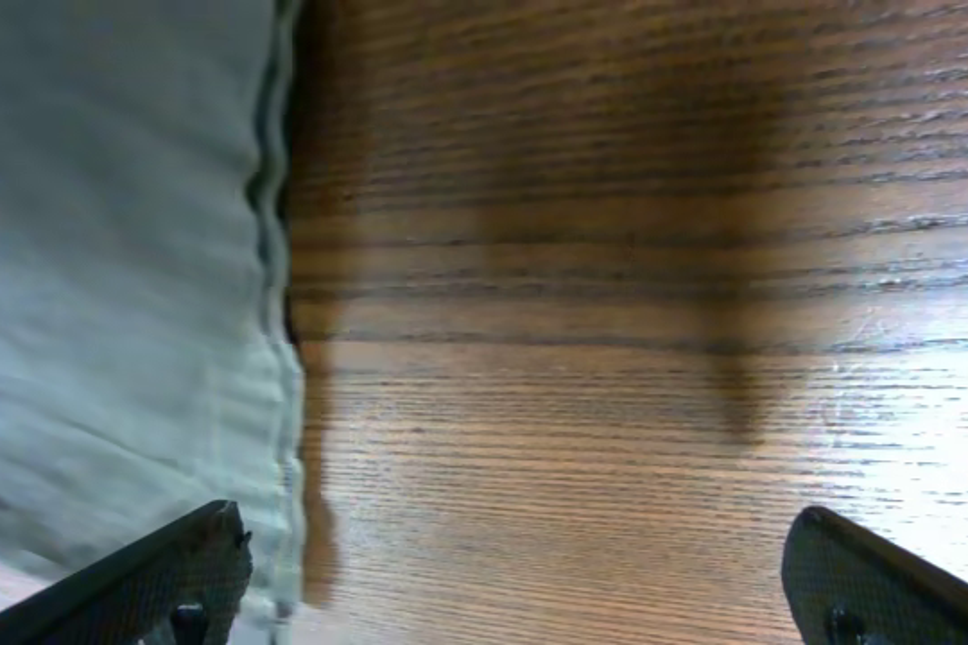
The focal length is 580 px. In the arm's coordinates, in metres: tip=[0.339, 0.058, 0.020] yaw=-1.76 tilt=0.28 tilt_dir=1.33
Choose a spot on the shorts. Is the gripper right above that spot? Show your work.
Shorts: at (112, 269)
Going straight down, the gripper lands at: (559, 427)
Offset right in the image ≈ -0.113 m
Offset up in the image ≈ 0.023 m
Image right, in the arm's axes = (cos(yaw), sin(yaw)) = (cos(-1.76), sin(-1.76)) = (-0.188, -0.982)
Image up, in the arm's axes = (-sin(yaw), cos(yaw)) = (0.982, -0.188)
Move = offset right × image right + offset up × image up = -0.113 × (-0.188, -0.982) + 0.023 × (0.982, -0.188) = (0.044, 0.107) m
Goal = tip + move = (0.339, 0.058) + (0.044, 0.107) = (0.383, 0.165) m
Length of the move = √(0.044² + 0.107²) = 0.116 m
Lined up (within 0.02 m)? 0.116 ≥ 0.02, so no
